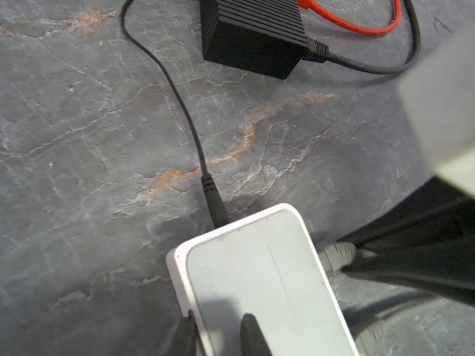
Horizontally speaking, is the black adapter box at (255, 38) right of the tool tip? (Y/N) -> Y.
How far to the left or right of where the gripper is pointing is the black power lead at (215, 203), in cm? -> Right: 0.2cm.
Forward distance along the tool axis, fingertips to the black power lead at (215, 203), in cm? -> Approximately 4.6cm.
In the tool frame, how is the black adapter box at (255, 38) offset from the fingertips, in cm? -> Right: 2.8cm; up: 10.4cm; forward: 11.2cm.
